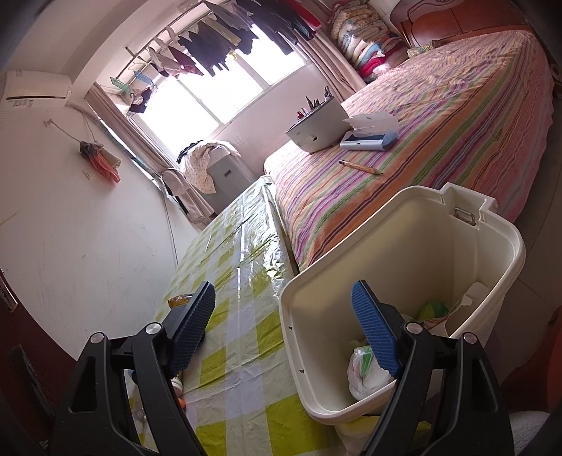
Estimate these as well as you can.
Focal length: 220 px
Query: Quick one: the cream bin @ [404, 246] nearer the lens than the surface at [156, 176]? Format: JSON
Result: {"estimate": true}
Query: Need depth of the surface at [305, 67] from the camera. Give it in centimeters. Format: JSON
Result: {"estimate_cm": 221.6}
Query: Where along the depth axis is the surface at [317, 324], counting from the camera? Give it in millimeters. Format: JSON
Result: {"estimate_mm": 249}
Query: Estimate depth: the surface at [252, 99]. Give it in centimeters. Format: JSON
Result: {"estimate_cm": 234.4}
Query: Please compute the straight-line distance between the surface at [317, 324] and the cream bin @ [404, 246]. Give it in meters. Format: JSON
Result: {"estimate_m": 0.144}
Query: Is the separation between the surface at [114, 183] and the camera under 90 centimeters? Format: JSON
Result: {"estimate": false}
